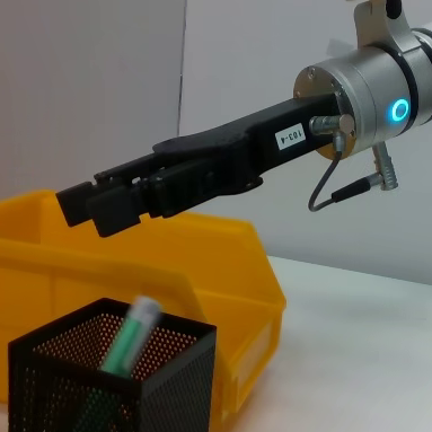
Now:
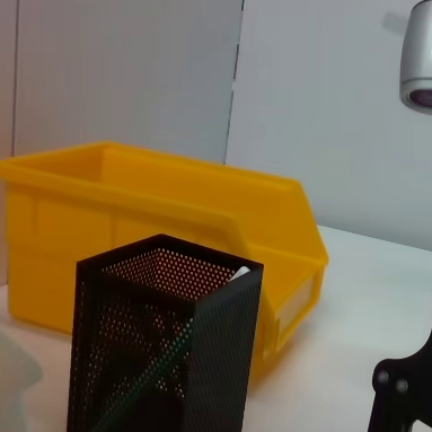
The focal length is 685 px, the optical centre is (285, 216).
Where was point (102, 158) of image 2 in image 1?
[40, 209]
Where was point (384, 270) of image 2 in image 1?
[343, 302]
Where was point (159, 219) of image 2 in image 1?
[102, 278]
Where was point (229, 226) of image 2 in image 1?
[178, 283]
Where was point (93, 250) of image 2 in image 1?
[31, 315]
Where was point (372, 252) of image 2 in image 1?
[330, 283]
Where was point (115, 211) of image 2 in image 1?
[54, 272]
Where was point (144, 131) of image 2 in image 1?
[86, 173]
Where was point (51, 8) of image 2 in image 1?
out of view
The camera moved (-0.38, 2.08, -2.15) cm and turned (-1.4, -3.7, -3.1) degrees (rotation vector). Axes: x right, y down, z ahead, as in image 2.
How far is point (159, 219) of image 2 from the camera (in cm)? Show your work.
Match in image 1: (102, 278)
Lens distortion: small
Without the rotation = (102, 278) rotated by (1.4, 3.7, 3.1) degrees = (146, 252)
Parallax in y = 252 − 219 = 33 px
Pixels from centre = 252 − 216 = 36 px
Depth = (focal length × move down − pixels from centre × move ahead) ÷ parallax = (685 × 2.08 − 36 × (-2.15)) ÷ 33 = (1424.8 − (-77.4)) ÷ 33 = 1502.2 ÷ 33 = 45.5 cm
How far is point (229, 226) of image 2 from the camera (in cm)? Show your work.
Match in image 1: (178, 283)
Lens distortion: small
Without the rotation = (178, 283) rotated by (1.4, 3.7, 3.1) degrees = (220, 261)
Parallax in y = 261 − 226 = 35 px
Pixels from centre = 261 − 216 = 45 px
Depth = (focal length × move down − pixels from centre × move ahead) ÷ parallax = (685 × 2.08 − 45 × (-2.15)) ÷ 35 = (1424.8 − (-96.75)) ÷ 35 = 1521.55 ÷ 35 = 43.5 cm
